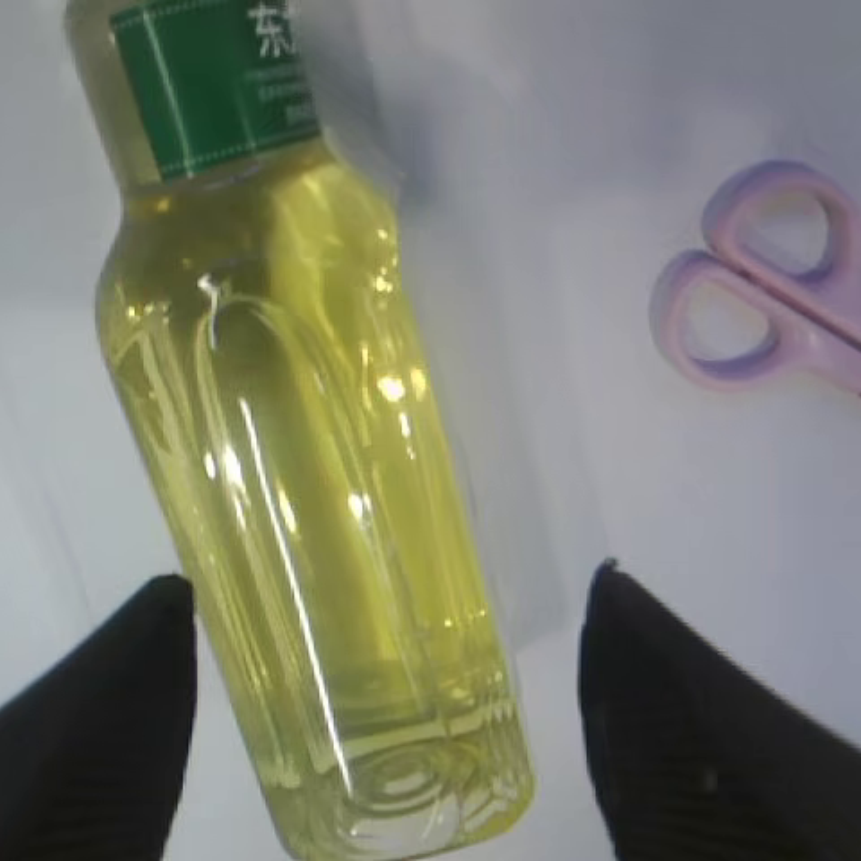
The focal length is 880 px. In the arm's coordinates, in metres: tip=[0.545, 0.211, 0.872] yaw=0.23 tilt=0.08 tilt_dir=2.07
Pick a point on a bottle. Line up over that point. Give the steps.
Bottle: pixel (311, 540)
Where the gripper would land: (392, 478)
Gap right in the image ≈ -0.016 m
Gap up in the image ≈ -0.010 m
Image right, in the arm's axes = (cos(yaw), sin(yaw)) = (cos(0.23), sin(0.23)) = (0.974, 0.228)
Image up, in the arm's axes = (-sin(yaw), cos(yaw)) = (-0.228, 0.974)
Move = gap right × image right + gap up × image up = -0.016 × (0.974, 0.228) + (-0.010) × (-0.228, 0.974) = (-0.013, -0.013) m
New position = tip + move = (0.545, 0.211) + (-0.013, -0.013) = (0.532, 0.198) m
Length of the move = √((-0.013)² + (-0.013)²) = 0.018 m
Already lined up (within 0.02 m)? 0.018 < 0.02, so yes
